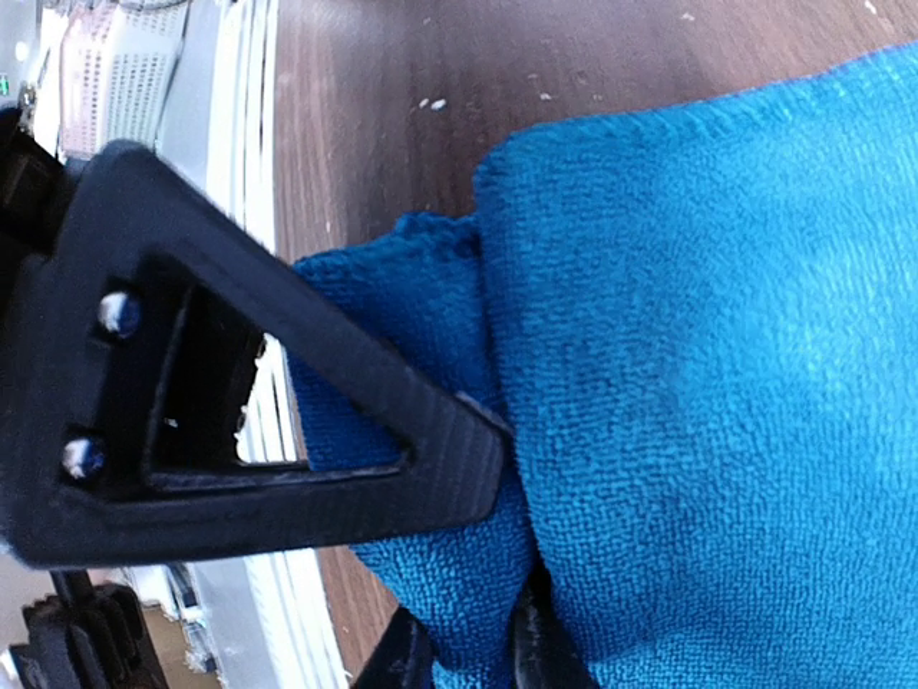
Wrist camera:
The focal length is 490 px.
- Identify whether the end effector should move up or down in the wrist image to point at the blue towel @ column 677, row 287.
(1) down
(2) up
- (2)
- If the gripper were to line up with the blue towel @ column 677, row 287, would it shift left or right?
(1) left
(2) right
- (2)
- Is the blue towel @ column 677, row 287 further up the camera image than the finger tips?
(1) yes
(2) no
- (1)
